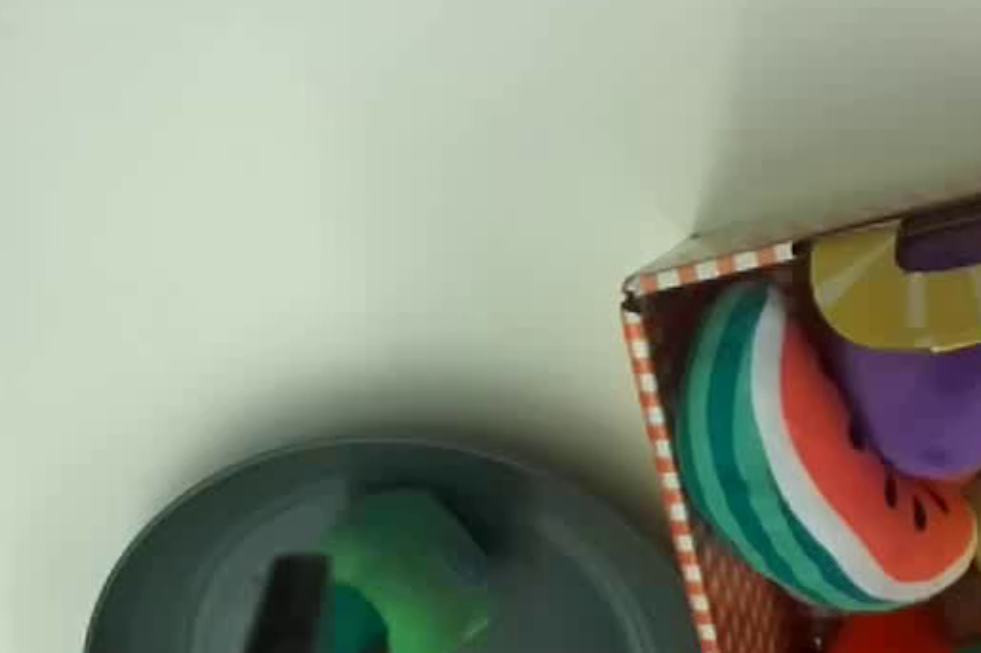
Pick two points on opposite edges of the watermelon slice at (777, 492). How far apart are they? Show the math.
True span ≈ 4.9 cm
Opposite edges: (726, 540), (855, 421)
Span in pixels = √((855 − 726)² + (540 − 421)²) = 176 px
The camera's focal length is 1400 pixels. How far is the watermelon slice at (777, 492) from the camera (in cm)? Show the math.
Distance from the camera = focal length × true span ÷ span in pixels = 1400 × 4.9 ÷ 176 = 39.0 cm
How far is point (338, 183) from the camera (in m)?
0.490
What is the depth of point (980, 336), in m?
0.346
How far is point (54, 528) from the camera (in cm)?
56.6
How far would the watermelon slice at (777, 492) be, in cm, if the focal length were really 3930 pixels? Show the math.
Distance from the camera = focal length × true span ÷ span in pixels = 3930 × 4.9 ÷ 176 = 109.4 cm
